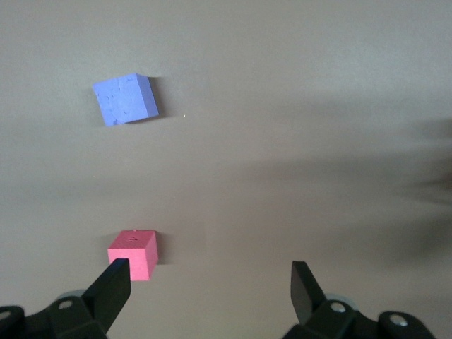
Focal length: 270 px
Question: With y measured upward from the image's bottom edge, is the y of the purple cube at (126, 100) greater than the y of the pinkish-red cube at (135, 245)?
Answer: yes

Question: If you stood in front of the camera looking at it, would the purple cube at (126, 100) be on your right?
Answer: yes

